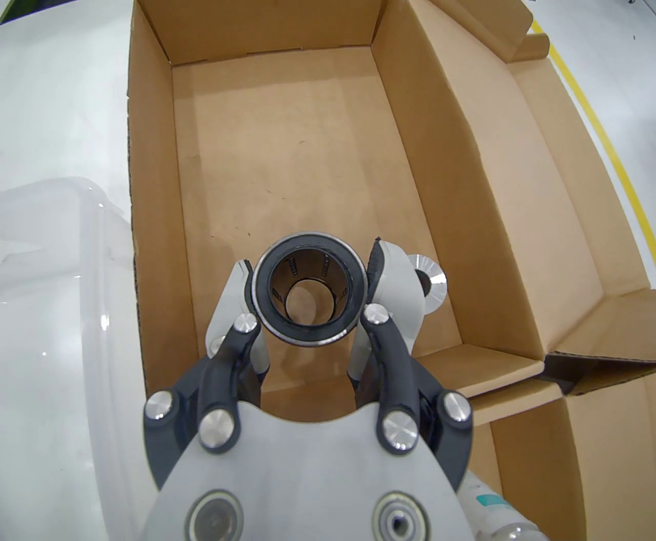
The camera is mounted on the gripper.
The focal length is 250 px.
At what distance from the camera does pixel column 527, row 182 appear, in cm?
17.7 centimetres
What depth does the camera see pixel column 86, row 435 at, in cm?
16.4 centimetres
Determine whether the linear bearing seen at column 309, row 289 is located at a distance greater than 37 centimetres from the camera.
no
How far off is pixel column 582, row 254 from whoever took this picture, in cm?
23.1 centimetres
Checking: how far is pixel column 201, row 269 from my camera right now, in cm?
19.1 centimetres
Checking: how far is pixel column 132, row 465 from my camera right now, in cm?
8.8 centimetres
